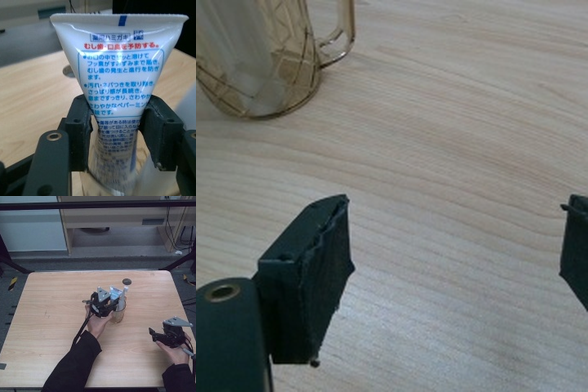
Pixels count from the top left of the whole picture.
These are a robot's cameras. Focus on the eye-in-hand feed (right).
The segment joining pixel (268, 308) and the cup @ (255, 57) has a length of 16.1 centimeters.
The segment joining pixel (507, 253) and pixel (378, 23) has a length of 20.6 centimeters.
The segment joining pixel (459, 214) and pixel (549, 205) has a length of 4.5 centimeters.
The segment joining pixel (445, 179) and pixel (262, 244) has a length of 9.4 centimeters.
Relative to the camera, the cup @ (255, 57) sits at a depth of 19.3 centimeters.
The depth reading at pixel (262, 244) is 17.2 centimeters.
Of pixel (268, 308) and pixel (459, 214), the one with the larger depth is pixel (459, 214).
